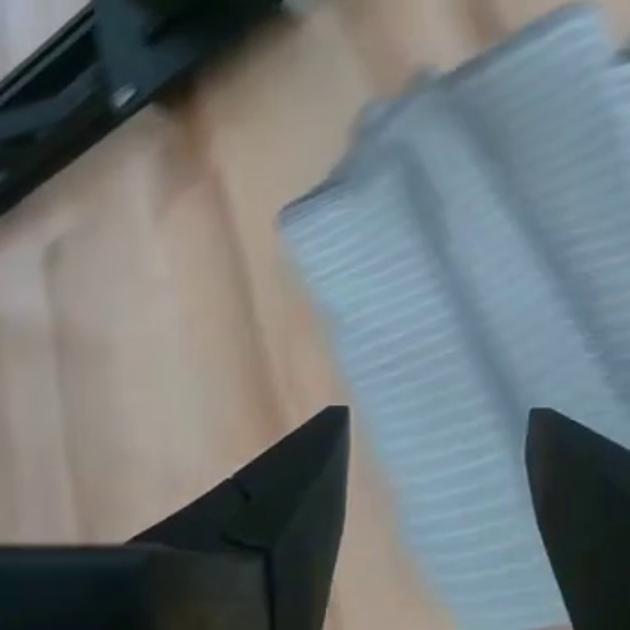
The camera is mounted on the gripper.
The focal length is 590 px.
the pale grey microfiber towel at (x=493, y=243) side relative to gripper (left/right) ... right
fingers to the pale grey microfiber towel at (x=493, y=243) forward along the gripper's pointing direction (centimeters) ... 13.0
